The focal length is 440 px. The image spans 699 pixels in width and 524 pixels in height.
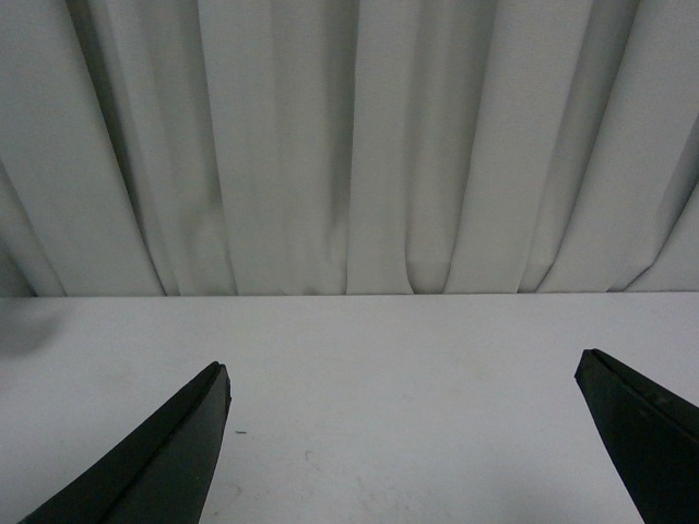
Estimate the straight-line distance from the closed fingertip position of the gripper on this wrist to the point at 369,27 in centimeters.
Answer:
37.5

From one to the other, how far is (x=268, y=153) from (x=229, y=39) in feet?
0.371

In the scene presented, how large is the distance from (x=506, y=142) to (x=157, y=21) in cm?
36.3

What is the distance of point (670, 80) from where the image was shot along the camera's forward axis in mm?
414

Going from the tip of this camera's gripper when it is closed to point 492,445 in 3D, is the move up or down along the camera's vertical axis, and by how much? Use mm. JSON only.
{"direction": "down", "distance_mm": 140}

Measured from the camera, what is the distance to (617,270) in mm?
553

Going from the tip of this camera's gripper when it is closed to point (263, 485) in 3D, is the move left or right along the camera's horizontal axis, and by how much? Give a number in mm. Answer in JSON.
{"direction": "left", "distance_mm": 80}

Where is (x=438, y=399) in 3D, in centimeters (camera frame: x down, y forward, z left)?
(13.5, 44.4, -9.1)

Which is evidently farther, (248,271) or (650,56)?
(248,271)

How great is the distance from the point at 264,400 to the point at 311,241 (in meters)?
0.199

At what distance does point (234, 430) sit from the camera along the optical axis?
1.352 ft

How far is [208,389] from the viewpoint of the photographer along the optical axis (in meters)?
0.089

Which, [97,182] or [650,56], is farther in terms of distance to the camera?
[97,182]

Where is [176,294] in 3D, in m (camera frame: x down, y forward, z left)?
(0.038, 0.608, 0.243)

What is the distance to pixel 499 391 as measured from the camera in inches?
17.77

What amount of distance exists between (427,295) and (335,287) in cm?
12.7

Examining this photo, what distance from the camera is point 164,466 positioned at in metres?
0.073

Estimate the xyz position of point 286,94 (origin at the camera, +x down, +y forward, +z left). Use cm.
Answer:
(-17.5, 43.9, 6.4)

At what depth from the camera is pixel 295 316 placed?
56.6cm

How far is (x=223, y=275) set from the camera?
1.932ft

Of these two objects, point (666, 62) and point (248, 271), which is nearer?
point (666, 62)

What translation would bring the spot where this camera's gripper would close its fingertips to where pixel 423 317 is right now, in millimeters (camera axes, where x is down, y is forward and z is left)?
(42, 461, -87)

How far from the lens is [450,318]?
558 mm

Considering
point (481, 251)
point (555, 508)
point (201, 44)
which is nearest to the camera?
point (555, 508)

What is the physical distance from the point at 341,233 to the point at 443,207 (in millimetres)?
127

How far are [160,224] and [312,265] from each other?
19.5 centimetres

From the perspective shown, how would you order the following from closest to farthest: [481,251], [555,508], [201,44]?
[555,508] < [201,44] < [481,251]
